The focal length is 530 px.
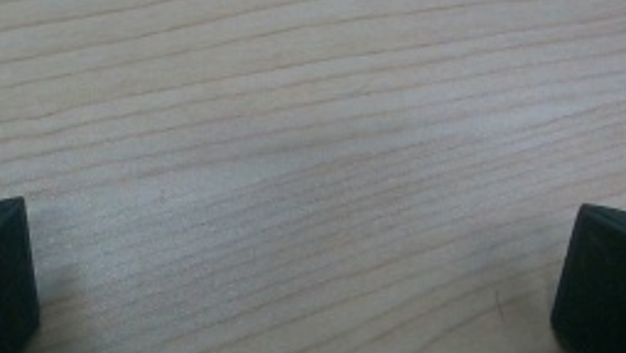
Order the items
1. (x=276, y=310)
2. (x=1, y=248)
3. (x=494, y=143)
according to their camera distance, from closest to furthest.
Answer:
(x=1, y=248)
(x=276, y=310)
(x=494, y=143)

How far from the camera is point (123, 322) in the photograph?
94mm

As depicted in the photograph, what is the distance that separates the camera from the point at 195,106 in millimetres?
118

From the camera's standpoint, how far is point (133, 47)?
123mm

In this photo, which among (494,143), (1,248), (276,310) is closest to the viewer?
(1,248)

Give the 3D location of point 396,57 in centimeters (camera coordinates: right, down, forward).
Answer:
(1.9, -2.8, 13.0)

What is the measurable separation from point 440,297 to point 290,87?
56mm

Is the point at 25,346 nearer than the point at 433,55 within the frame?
Yes

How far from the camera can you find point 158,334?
9.4 centimetres

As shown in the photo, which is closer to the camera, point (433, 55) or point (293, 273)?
point (293, 273)

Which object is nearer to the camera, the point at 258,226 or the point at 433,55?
the point at 258,226

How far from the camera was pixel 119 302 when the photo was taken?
9.6cm

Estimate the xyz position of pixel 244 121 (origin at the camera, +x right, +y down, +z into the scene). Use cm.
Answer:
(-1.5, -1.2, 11.8)

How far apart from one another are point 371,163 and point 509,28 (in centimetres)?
5.3

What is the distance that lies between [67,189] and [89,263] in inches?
0.68

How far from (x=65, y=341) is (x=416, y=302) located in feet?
0.216

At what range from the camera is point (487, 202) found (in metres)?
0.115

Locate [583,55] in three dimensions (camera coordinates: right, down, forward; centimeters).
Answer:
(6.3, -2.8, 13.6)

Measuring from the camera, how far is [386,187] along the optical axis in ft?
0.373

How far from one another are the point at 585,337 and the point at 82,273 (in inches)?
3.39

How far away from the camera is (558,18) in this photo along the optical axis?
0.141 meters

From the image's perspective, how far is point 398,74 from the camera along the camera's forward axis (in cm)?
12.8

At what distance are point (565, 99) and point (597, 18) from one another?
2.8cm
